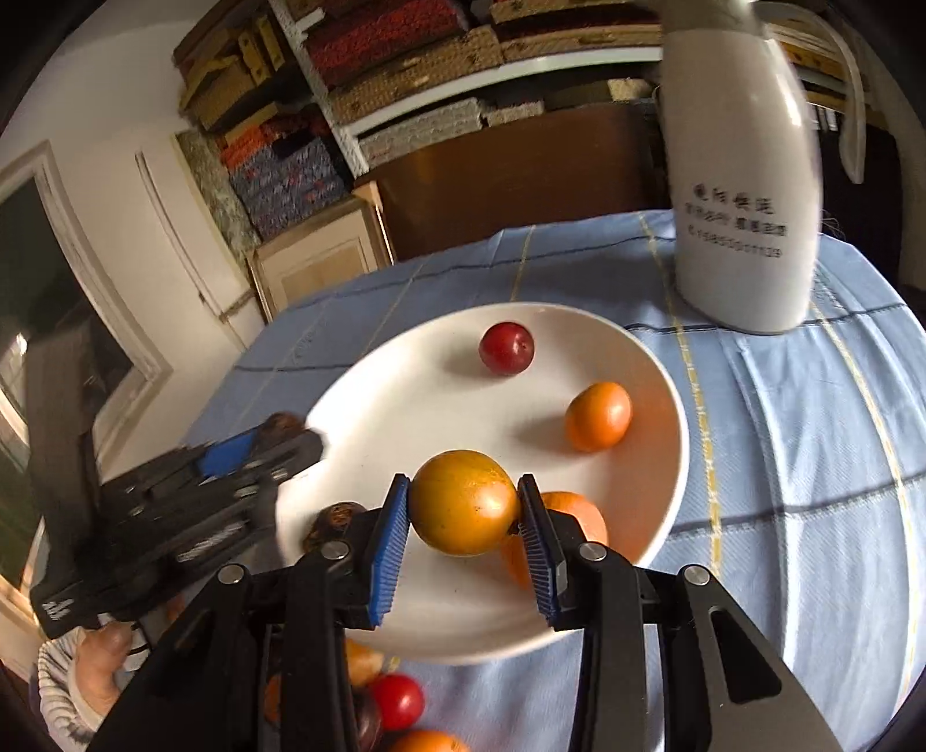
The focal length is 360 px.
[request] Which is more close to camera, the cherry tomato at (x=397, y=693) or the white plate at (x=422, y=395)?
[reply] The nearer one is the cherry tomato.
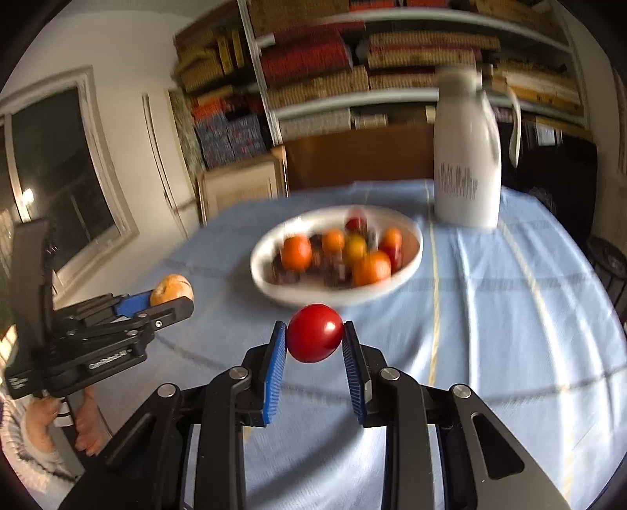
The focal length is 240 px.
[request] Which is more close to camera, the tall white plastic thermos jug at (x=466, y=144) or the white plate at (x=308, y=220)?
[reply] The nearer one is the tall white plastic thermos jug.
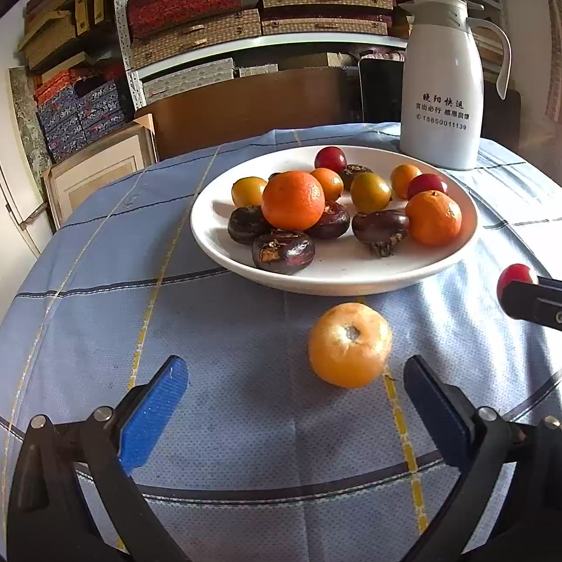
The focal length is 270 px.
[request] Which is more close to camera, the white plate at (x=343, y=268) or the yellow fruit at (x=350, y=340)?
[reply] The nearer one is the yellow fruit.
